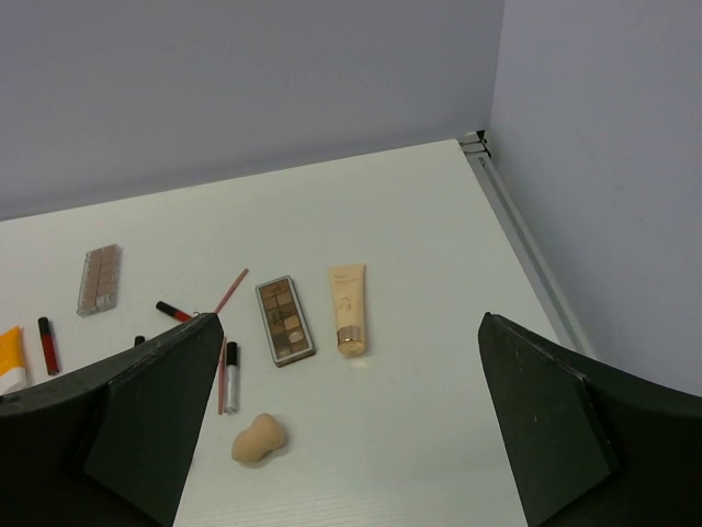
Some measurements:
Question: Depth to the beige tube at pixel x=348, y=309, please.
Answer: Measured from the camera, the beige tube at pixel x=348, y=309 is 53.2 cm away.

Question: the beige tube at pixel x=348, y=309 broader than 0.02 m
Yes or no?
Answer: Yes

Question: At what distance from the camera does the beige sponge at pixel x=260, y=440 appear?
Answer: From the viewpoint of this photo, the beige sponge at pixel x=260, y=440 is 43.9 cm away.

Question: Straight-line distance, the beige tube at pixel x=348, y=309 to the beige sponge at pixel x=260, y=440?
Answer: A string stretched from the beige tube at pixel x=348, y=309 to the beige sponge at pixel x=260, y=440 would measure 18.0 cm.

